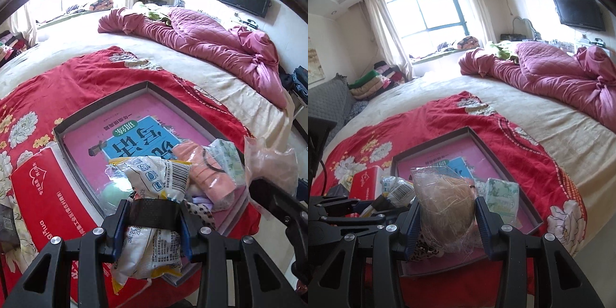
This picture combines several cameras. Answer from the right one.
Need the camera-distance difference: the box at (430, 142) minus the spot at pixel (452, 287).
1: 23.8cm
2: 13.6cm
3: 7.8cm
1
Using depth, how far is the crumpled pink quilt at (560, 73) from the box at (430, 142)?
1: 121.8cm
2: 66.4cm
2
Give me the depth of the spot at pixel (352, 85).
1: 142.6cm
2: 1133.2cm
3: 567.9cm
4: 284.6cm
1
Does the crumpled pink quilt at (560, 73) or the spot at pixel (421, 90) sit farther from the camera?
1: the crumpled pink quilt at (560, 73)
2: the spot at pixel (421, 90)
2
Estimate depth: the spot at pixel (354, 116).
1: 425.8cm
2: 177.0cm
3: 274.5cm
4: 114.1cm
4
